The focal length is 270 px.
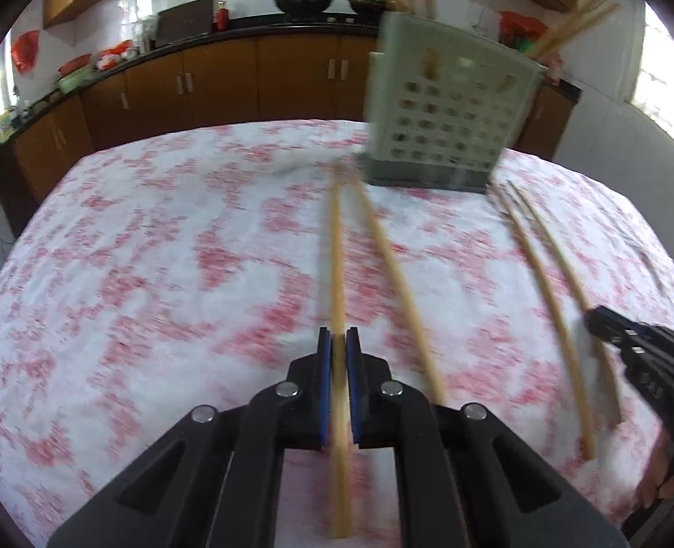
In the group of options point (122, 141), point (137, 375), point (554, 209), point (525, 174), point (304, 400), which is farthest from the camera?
point (122, 141)

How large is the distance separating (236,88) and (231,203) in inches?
47.22

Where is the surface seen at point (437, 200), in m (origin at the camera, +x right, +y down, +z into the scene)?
(0.081, -0.059, 0.204)

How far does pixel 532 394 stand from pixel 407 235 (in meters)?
0.128

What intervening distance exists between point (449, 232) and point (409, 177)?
0.060 metres

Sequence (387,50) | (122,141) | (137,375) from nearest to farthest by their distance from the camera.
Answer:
(137,375) < (387,50) < (122,141)

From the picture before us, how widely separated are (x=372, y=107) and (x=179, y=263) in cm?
17.5

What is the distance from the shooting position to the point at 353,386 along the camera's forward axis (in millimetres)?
80

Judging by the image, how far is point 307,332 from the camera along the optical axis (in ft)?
0.421

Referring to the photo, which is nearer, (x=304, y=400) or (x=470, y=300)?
(x=304, y=400)

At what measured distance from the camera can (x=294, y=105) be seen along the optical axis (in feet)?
3.595

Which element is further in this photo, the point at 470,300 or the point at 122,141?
the point at 122,141

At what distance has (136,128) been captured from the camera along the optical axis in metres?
1.010

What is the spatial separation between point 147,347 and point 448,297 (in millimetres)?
167

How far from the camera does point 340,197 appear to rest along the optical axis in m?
0.194

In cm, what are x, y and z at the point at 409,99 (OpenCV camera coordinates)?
(4.9, -11.8, 15.2)

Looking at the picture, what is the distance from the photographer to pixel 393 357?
0.401ft

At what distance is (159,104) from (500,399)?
1.574 meters

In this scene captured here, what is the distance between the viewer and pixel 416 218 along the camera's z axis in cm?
18.7

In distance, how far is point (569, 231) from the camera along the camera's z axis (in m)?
0.208

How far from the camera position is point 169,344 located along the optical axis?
0.378 feet

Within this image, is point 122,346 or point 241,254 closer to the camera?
point 122,346

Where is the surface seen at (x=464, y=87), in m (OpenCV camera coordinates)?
(0.089, -0.130, 0.141)
